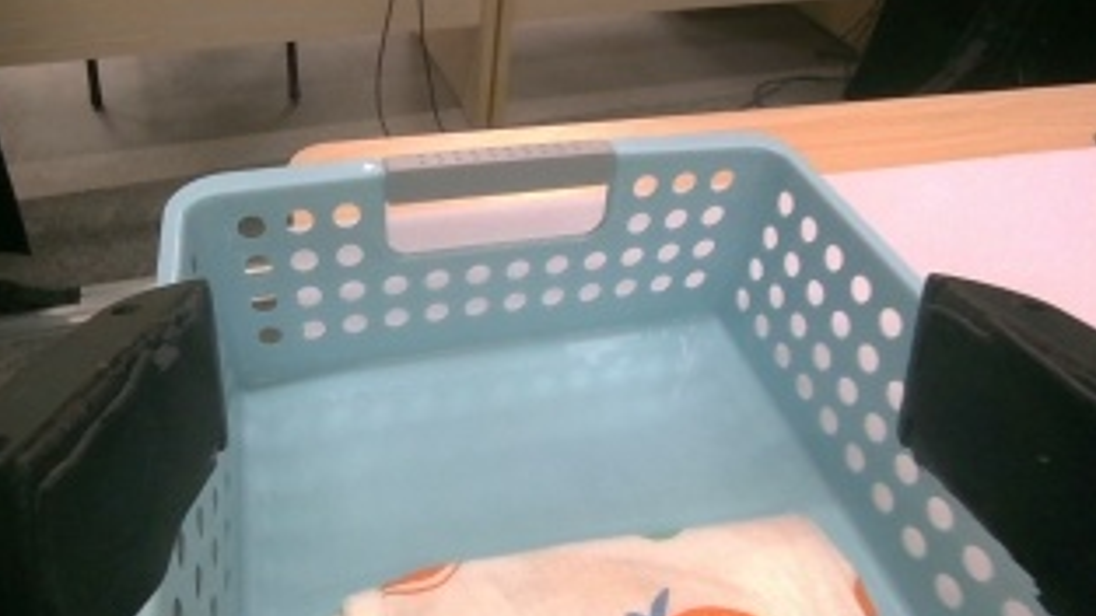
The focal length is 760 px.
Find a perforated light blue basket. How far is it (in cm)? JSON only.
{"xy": [516, 390], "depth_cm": 28.1}
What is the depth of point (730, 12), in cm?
221.1
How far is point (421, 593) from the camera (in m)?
0.20
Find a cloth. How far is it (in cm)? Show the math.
Location: (726, 603)
Edges: (348, 598), (866, 598)
Apparent size = 866 - 348 = 518 px
Physical size ≈ 14.3 cm
Depth = focal length × physical size / apparent size = 760 × 14.3 / 518 = 21.0 cm
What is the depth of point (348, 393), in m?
0.27
